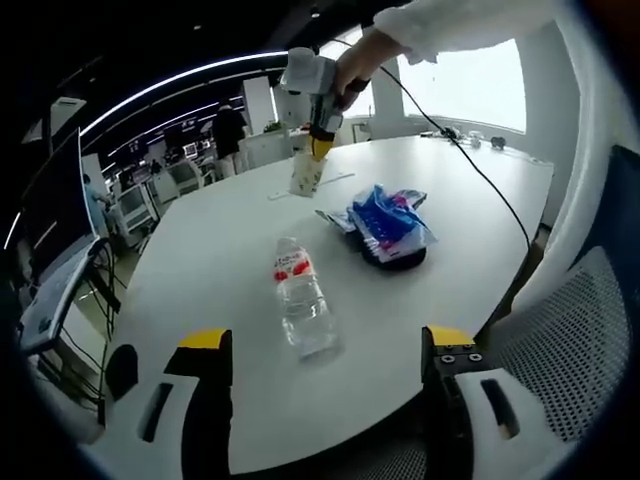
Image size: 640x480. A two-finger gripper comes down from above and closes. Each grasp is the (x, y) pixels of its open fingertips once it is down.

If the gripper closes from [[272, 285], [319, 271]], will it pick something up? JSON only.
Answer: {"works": true}

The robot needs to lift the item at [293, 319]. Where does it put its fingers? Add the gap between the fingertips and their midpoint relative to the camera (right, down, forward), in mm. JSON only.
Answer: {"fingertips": [[271, 288], [322, 274]], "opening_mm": 68, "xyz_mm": [-38, 54, 259]}

